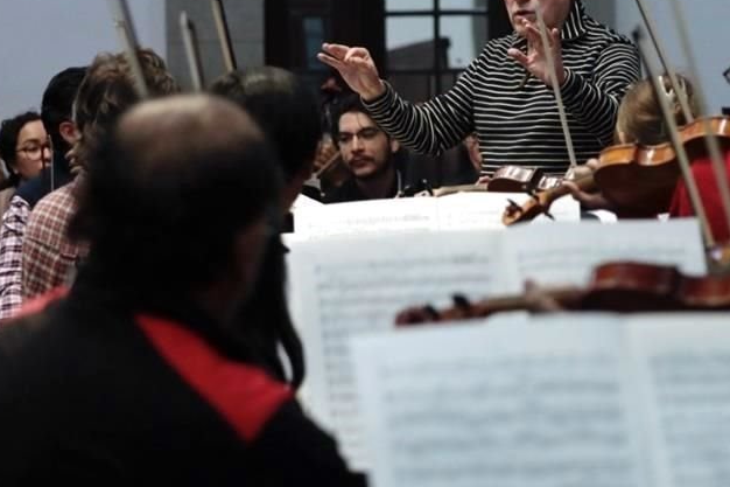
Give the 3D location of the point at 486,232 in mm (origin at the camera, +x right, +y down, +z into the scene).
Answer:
(127, -11, 4011)

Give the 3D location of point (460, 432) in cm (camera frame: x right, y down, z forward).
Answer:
(6, 13, 258)

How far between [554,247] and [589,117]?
3.00 meters

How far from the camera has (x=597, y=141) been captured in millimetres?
7107

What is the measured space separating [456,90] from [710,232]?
7.47 ft

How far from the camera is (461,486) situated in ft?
8.43

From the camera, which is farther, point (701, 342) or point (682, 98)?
point (682, 98)

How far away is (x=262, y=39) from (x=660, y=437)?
12.1 m

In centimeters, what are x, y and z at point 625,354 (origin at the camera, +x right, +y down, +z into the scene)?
(18, 8, 266)

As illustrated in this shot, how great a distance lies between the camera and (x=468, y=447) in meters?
2.59

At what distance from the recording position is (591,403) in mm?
2614

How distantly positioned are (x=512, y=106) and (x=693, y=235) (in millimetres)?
3099

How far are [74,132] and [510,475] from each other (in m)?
4.55

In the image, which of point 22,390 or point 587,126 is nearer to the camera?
point 22,390

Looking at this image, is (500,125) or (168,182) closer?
(168,182)

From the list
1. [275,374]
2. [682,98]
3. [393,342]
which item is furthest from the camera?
[682,98]

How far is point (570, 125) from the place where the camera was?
7.08 meters

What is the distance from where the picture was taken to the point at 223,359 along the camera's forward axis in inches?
122

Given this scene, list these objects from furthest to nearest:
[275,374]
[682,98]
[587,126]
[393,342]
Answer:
[587,126] > [682,98] > [275,374] > [393,342]

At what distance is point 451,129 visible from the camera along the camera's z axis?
748 centimetres

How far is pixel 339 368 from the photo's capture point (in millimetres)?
3959

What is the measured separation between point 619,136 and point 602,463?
419cm

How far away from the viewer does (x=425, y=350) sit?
103 inches
